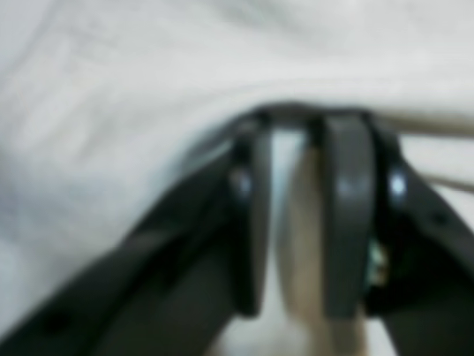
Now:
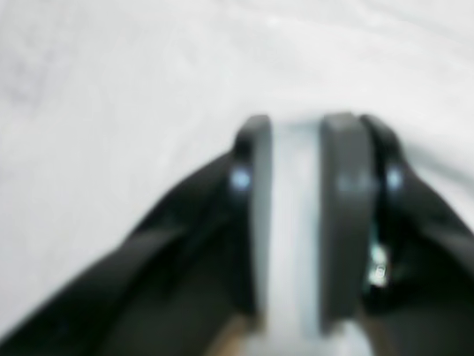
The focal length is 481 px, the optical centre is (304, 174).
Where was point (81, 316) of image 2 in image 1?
on the gripper
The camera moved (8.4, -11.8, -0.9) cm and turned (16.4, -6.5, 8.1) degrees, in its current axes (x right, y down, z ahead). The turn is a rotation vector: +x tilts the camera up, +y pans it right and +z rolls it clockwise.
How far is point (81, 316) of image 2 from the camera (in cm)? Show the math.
In image 1: it moves with the camera, so can't triangulate
Estimated depth ≈ 6.3 cm
